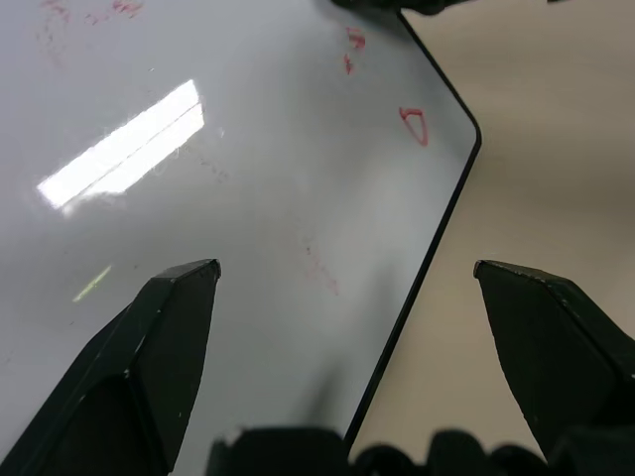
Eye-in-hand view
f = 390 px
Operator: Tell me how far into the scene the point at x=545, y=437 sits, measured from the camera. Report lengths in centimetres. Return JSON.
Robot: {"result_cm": 7.6}
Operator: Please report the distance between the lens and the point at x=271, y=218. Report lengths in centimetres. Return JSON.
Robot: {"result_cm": 15.0}
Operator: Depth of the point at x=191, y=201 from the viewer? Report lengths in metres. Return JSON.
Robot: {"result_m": 0.134}
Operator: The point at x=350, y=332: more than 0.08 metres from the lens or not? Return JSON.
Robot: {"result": true}
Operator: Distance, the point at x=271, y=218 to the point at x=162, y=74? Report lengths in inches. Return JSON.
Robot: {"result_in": 2.5}
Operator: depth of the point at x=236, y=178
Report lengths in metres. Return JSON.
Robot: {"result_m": 0.144}
